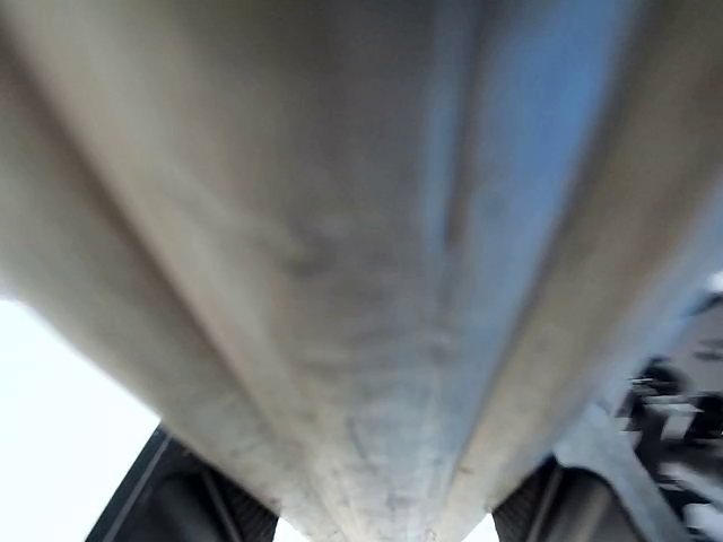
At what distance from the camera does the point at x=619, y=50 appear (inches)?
1.7 inches.
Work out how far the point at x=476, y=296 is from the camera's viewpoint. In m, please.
0.047 meters.
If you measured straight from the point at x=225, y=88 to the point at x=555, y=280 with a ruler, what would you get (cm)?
5.0 centimeters.
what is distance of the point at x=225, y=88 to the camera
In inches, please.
1.8 inches.
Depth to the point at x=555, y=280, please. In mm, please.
46 millimeters.
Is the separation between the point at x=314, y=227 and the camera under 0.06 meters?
Yes.
